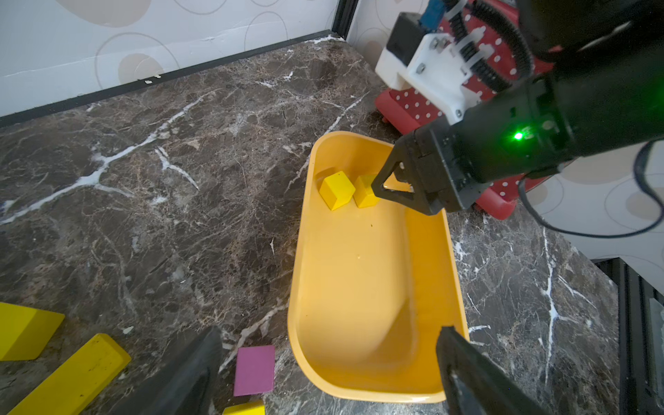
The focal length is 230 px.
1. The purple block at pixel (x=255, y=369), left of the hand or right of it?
left
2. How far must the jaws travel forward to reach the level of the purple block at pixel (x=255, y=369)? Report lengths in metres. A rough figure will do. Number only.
0.05
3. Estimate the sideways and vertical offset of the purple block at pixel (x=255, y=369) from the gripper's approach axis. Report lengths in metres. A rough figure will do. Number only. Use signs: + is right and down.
(-0.06, 0.10)
